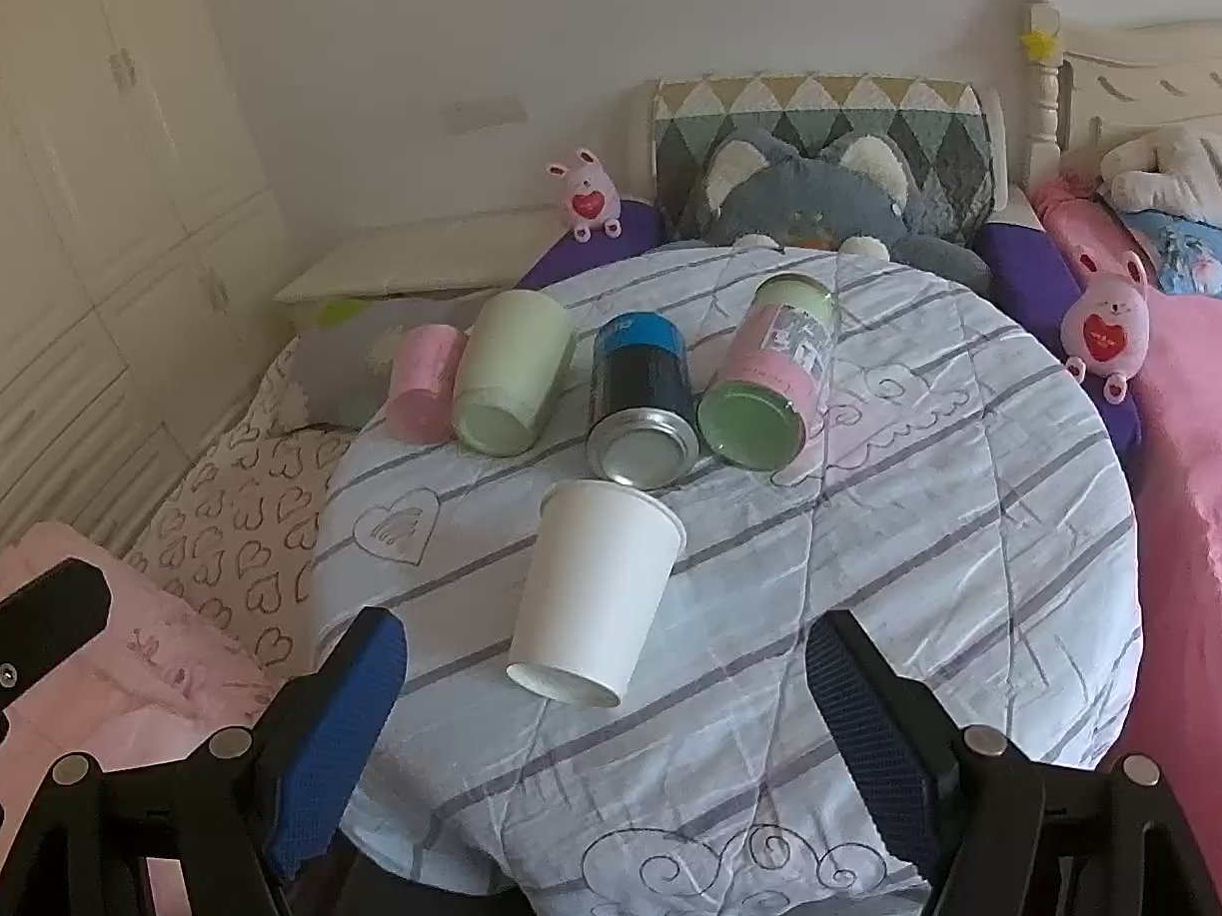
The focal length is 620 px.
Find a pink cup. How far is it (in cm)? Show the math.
Location: (428, 353)
Edge pixels: (415, 442), (434, 324)
Apparent size = sqrt((434 - 415)^2 + (442 - 324)^2) = 120 px
Physical size: about 9.0 cm
Depth = focal length * physical size / apparent size = 620 * 9.0 / 120 = 46.5 cm
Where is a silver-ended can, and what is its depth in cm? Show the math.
Location: (639, 411)
Edge pixels: (590, 401), (692, 401)
Apparent size = 692 - 590 = 102 px
Physical size: about 5.9 cm
Depth = focal length * physical size / apparent size = 620 * 5.9 / 102 = 35.9 cm
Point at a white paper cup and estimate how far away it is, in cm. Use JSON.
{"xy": [606, 555], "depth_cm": 26.4}
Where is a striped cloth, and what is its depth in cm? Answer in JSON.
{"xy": [955, 500], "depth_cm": 30.6}
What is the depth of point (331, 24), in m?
1.31
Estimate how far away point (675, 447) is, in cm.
34.3
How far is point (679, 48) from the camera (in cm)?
111.7
